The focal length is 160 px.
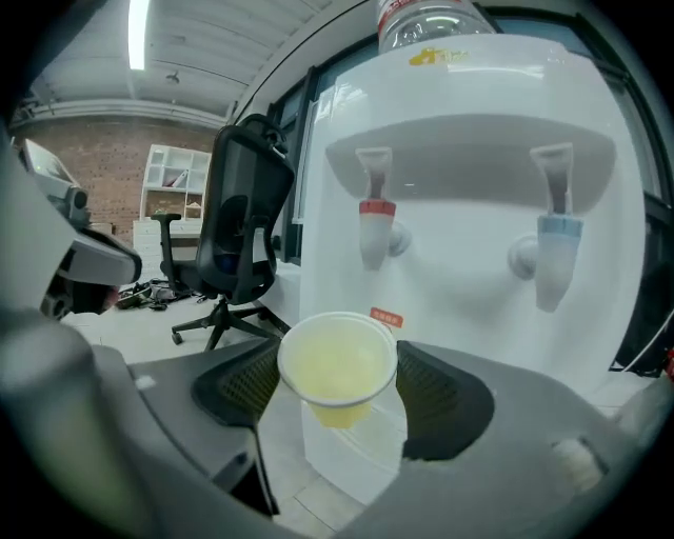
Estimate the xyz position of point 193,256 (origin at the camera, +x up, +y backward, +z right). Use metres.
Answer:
(0.141, -1.920, -2.177)

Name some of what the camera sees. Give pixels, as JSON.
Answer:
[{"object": "cup", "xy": [337, 367]}, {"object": "blue tap", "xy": [555, 247]}, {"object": "red tap", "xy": [376, 226]}]

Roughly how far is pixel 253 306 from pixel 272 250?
1.832 feet

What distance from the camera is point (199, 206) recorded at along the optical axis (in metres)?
1.874

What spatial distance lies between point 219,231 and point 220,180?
0.180 metres

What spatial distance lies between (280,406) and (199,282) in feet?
1.828

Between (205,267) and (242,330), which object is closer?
(205,267)

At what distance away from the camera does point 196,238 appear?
5.941 ft

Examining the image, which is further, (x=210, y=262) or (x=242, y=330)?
(x=242, y=330)

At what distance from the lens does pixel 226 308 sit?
0.756 meters

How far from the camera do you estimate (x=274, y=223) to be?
798 millimetres

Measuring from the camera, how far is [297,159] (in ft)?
3.910

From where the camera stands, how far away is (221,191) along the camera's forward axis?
44.8cm

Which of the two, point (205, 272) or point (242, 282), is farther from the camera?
point (242, 282)

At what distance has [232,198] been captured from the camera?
504 mm

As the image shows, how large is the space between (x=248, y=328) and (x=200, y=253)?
493 millimetres

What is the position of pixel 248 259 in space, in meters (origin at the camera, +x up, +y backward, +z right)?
(0.025, -0.595, -0.362)

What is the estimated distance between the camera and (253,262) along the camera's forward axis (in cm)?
62.1
